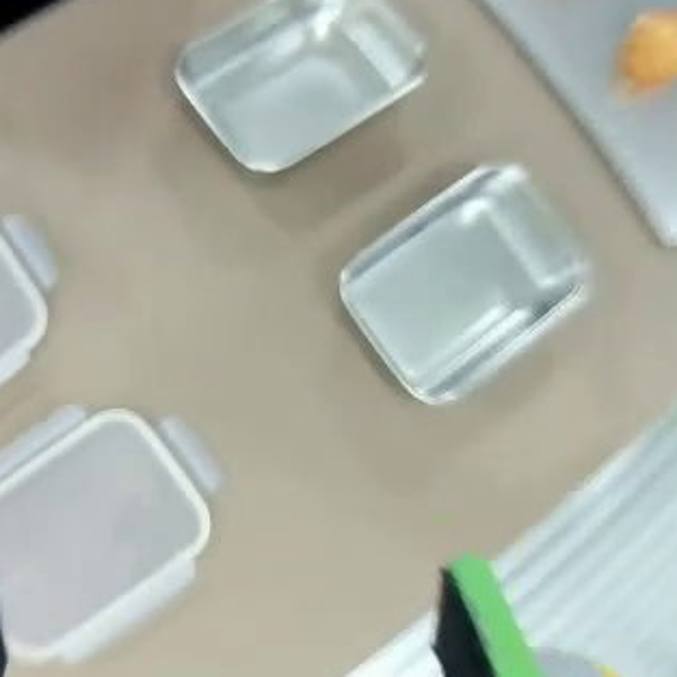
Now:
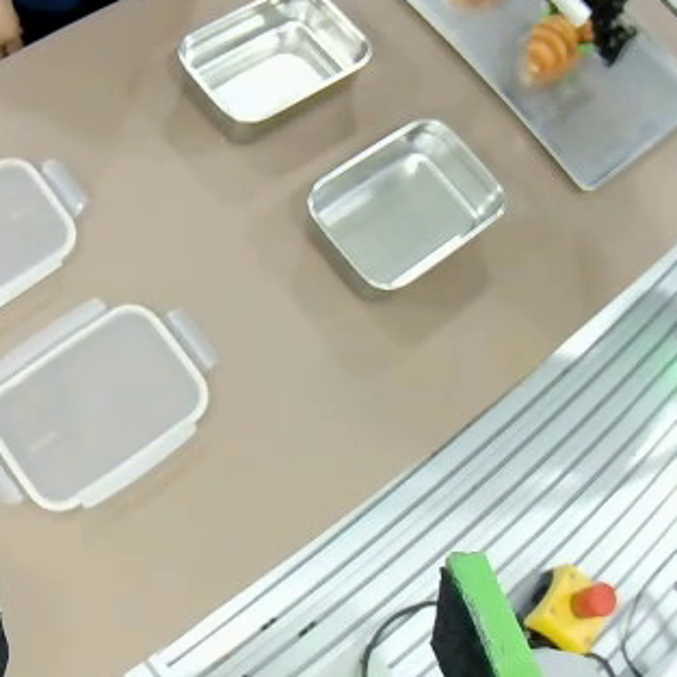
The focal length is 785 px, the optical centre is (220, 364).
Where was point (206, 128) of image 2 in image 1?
[214, 165]
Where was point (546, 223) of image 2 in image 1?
[624, 290]
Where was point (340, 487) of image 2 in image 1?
[364, 630]
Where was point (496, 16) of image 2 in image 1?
[580, 9]
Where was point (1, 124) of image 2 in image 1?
out of view
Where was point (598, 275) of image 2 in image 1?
out of view
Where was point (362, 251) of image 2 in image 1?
[404, 335]
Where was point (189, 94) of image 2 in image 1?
[191, 119]
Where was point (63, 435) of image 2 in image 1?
[40, 572]
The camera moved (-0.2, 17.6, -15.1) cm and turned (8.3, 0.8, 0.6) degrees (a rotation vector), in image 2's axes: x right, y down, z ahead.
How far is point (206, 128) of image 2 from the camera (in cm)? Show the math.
In image 1: (214, 165)
Lens distortion: too large to triangulate
Depth by eye ~ 79.1 cm
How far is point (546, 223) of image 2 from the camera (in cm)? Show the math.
In image 1: (624, 290)
Lens distortion: too large to triangulate
Depth by eye ~ 79.7 cm
